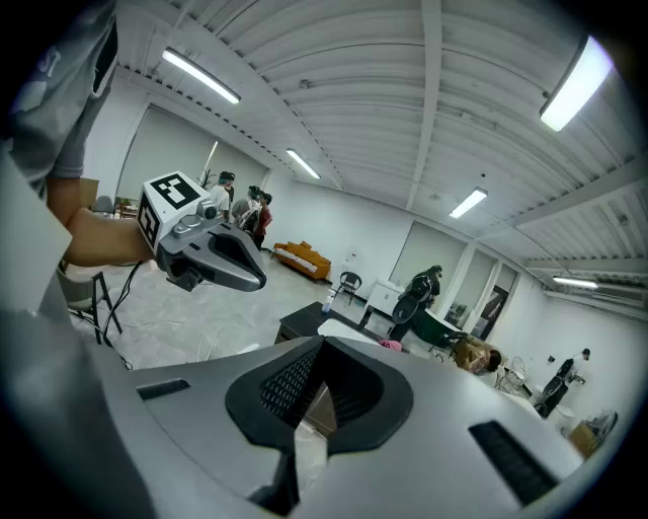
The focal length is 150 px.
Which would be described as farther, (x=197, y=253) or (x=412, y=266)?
(x=412, y=266)

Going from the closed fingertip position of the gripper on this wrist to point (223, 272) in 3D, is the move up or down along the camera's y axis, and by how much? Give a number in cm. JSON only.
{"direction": "up", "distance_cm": 4.1}

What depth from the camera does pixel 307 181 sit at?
4.607 m

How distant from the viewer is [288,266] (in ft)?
14.795

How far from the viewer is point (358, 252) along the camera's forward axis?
4.118m

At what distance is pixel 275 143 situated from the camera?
9.828ft

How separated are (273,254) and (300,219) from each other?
1402 millimetres

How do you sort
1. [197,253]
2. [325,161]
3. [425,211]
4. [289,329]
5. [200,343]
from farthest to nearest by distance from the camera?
[425,211]
[325,161]
[200,343]
[289,329]
[197,253]

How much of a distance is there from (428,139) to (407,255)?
293.3 centimetres

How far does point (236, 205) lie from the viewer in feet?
7.737

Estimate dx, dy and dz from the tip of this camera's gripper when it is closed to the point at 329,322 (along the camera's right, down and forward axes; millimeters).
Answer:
(36, 367, 899)

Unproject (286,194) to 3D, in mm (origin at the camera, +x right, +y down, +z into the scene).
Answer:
(-1320, -2263, 4826)

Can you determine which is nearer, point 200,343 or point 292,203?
point 200,343

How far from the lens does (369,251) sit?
402.6 centimetres

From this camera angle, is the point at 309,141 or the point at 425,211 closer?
the point at 309,141

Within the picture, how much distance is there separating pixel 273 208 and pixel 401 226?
12.686 feet

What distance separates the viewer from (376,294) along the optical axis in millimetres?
3486

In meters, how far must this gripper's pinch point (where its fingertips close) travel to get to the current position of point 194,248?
0.162

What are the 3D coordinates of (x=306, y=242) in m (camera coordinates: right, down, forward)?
(-0.587, -0.575, 4.683)

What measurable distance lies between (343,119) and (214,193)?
224.0 cm

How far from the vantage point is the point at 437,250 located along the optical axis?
342.7cm

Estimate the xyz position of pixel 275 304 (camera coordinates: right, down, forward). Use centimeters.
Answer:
(-77.4, 67.7, 229.4)

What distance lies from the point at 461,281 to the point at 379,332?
254.0cm

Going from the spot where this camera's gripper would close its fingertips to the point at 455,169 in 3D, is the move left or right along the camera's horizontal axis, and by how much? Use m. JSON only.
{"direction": "right", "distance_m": 1.851}

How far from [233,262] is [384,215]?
4.249 m

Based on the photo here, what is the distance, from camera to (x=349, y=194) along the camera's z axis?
4.195 metres

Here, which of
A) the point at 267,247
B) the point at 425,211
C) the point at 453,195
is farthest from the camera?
the point at 267,247
